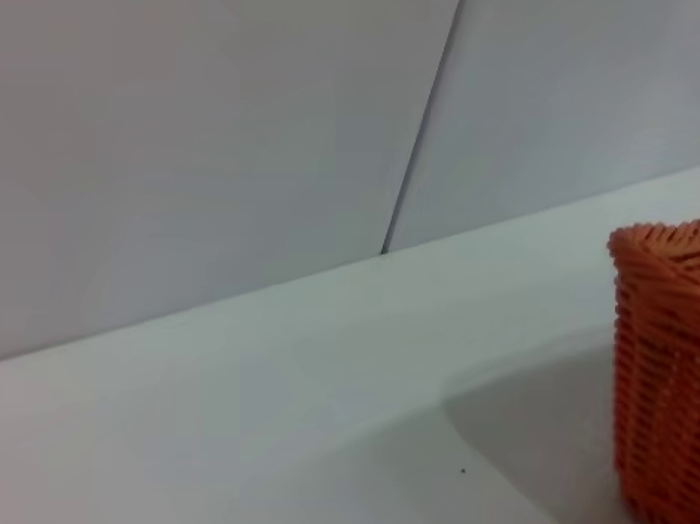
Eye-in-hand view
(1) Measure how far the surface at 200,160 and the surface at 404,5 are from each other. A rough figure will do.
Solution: 11 centimeters
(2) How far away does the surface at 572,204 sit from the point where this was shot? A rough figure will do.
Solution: 58 centimeters
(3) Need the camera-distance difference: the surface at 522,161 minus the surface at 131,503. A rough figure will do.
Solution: 23 centimeters
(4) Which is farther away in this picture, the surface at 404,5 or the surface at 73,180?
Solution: The surface at 404,5
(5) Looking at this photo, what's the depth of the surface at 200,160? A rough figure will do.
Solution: 34 centimeters
